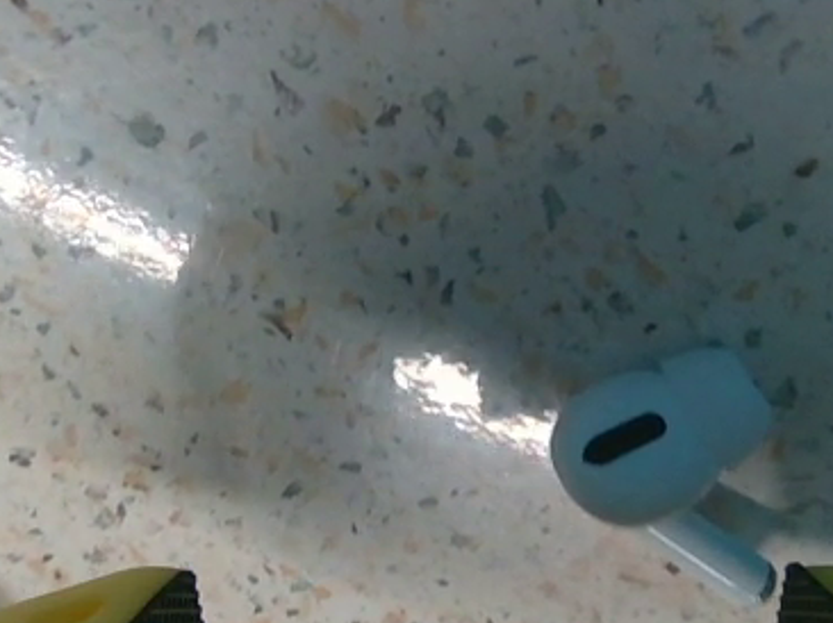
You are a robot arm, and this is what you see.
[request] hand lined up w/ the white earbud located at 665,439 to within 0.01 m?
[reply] No
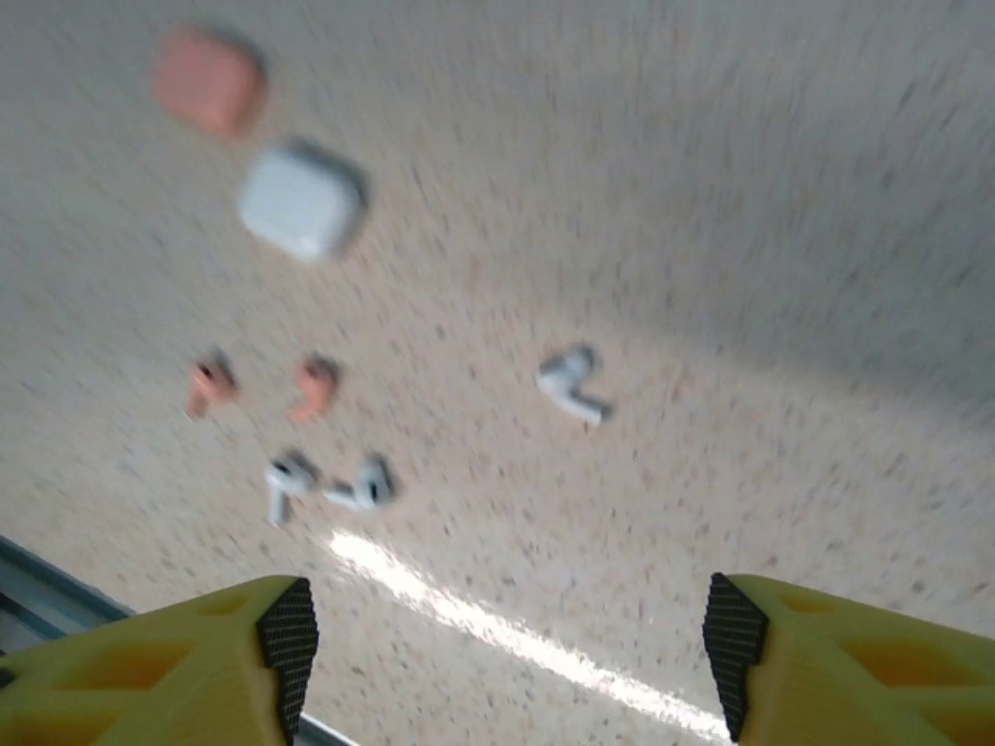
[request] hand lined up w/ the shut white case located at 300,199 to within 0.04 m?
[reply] No
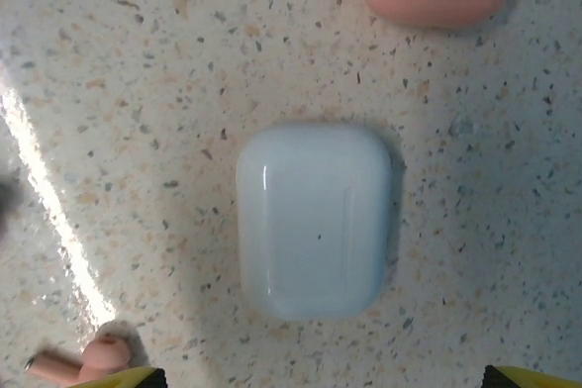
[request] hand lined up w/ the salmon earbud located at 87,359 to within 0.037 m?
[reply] No
